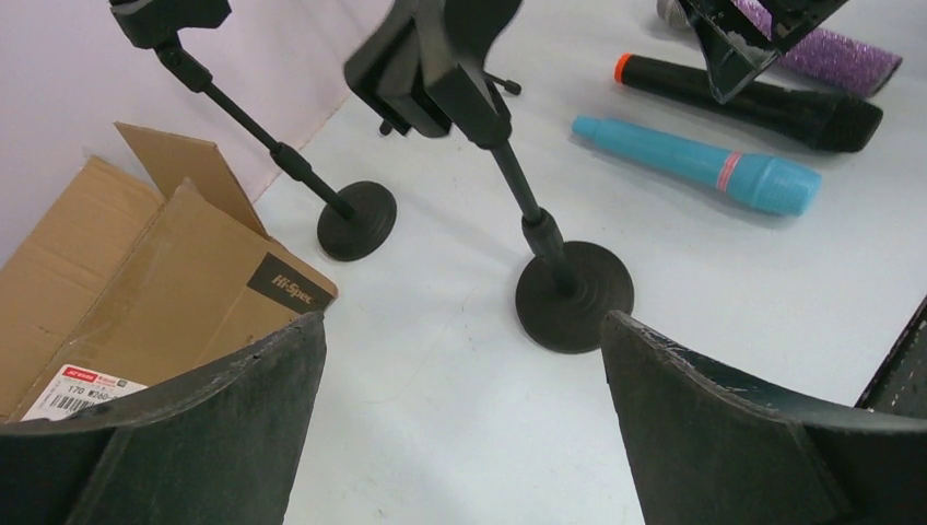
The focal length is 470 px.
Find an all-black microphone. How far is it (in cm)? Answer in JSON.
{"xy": [832, 120], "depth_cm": 38.4}
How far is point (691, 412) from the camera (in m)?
0.090
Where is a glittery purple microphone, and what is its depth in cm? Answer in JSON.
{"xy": [844, 62], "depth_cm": 41.7}
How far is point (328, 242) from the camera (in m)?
0.584
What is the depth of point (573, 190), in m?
0.499
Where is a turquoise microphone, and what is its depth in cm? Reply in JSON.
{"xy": [767, 183], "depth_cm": 38.5}
